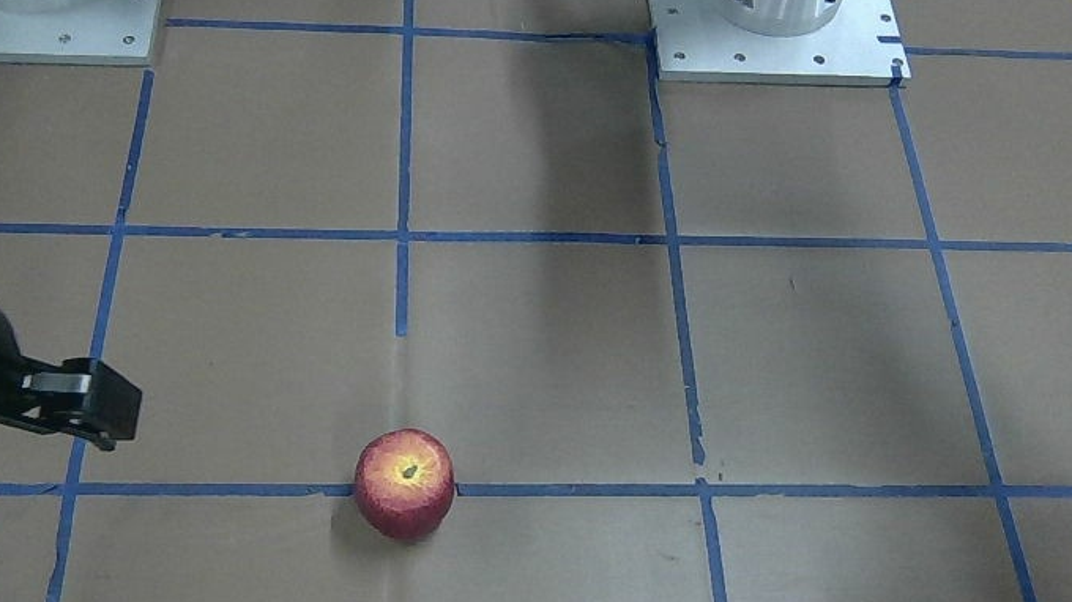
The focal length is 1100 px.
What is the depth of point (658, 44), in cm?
108.5
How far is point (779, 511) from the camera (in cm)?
86.0
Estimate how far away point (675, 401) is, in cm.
90.3
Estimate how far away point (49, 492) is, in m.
0.837
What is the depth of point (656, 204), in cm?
100.0
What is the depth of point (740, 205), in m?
1.002
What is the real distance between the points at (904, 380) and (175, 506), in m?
0.602
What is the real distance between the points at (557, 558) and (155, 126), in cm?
54.9
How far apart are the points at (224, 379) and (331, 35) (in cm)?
38.9
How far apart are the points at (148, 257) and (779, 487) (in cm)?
56.2
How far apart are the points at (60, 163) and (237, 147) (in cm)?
15.7
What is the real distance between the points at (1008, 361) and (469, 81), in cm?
54.9
